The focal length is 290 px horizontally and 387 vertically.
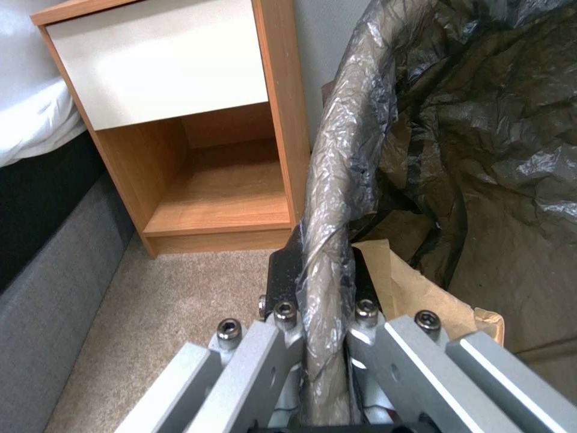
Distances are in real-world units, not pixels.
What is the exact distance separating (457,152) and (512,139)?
3.0 centimetres

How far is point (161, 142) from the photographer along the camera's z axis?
754 mm

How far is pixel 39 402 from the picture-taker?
1.603 ft

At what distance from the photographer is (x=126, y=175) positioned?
635 mm

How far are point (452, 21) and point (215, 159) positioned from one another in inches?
28.96

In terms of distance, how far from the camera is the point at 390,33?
121mm

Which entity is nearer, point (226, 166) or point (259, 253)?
point (259, 253)

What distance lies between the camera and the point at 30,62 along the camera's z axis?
48.6 centimetres

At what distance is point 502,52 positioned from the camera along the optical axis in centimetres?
15.7

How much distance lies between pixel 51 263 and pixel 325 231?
2.019 feet

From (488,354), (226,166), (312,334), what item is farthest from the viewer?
(226,166)

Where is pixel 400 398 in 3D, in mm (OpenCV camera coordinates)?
(32, 38, 83)

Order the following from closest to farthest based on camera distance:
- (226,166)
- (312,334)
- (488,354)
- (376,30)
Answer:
(488,354) < (312,334) < (376,30) < (226,166)

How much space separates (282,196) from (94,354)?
448 millimetres

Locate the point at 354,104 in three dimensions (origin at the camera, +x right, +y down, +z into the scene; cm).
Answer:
(2.6, -3.3, 11.4)

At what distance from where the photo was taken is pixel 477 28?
0.479 ft

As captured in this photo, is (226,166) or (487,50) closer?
(487,50)

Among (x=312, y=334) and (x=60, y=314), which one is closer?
(x=312, y=334)

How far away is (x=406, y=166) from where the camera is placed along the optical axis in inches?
7.92

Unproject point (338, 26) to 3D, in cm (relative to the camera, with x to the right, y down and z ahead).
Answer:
(12.4, -35.2, 71.4)

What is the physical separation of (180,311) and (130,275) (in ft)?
0.598

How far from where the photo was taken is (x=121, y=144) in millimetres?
619

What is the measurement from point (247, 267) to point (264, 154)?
0.255 m
